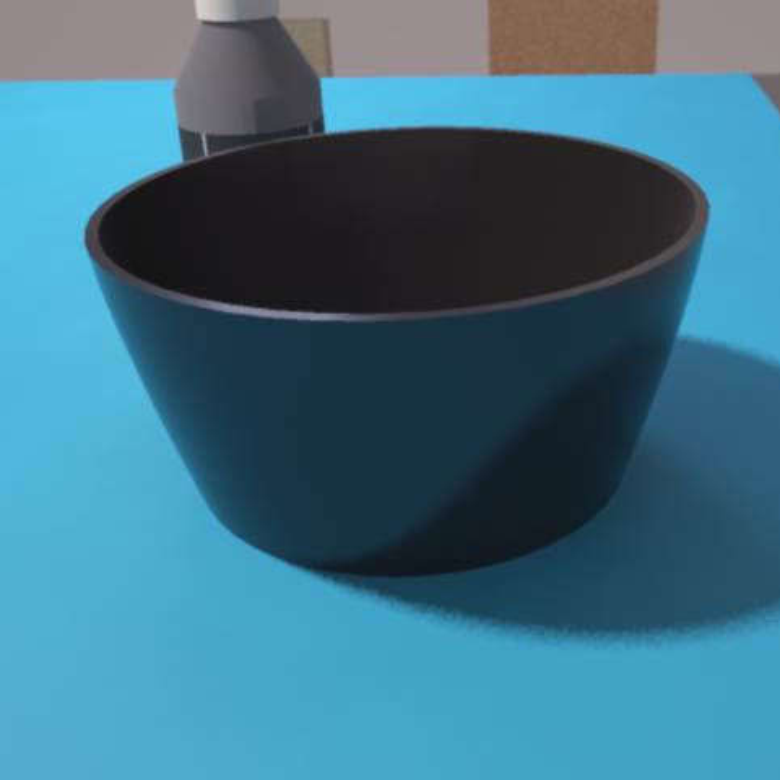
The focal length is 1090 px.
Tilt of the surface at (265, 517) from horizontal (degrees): 74
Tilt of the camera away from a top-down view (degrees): 63
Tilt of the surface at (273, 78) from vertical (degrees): 31
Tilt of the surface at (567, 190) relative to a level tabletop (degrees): 79
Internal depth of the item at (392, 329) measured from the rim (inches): 3.0
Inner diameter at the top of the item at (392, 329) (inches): 6.3
